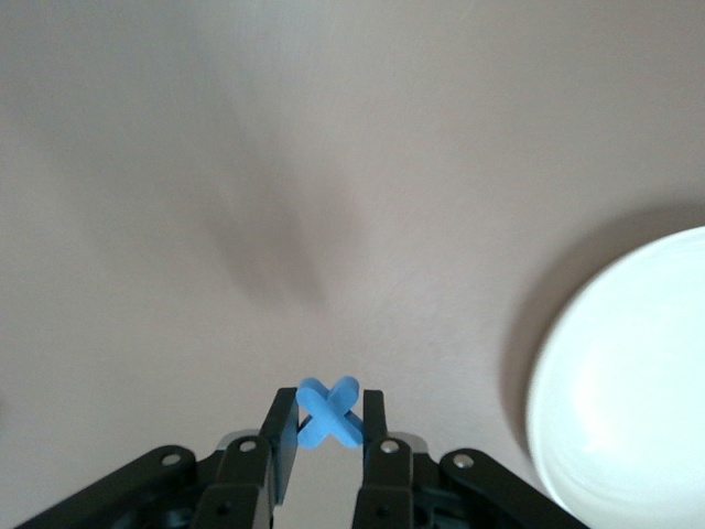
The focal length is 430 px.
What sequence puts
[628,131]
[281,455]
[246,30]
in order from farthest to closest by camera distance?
[628,131] → [246,30] → [281,455]

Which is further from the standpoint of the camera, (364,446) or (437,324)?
(437,324)

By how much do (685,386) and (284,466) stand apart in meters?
0.242

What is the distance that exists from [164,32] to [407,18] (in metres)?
0.118

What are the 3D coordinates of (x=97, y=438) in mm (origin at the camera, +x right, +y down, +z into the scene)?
(-150, 98, 246)

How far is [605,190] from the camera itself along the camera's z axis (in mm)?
235

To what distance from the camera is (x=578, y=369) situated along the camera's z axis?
24.3 centimetres

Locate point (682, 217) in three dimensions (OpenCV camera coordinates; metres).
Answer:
(0.186, -0.029, 0.241)

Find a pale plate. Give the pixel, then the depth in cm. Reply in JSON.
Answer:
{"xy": [628, 386], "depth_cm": 24.6}

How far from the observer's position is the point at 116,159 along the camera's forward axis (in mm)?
215

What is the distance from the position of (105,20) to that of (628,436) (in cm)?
36.0

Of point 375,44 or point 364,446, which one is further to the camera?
point 375,44

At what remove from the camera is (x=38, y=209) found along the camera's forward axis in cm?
21.7

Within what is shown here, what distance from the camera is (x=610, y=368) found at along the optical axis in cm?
24.3

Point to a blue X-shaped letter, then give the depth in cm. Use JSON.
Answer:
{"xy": [328, 413], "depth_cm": 14.7}

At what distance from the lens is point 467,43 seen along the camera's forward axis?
215mm

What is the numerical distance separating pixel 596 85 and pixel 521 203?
0.071 metres

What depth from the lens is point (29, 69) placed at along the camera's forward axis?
20.4cm

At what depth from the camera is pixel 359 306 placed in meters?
0.240
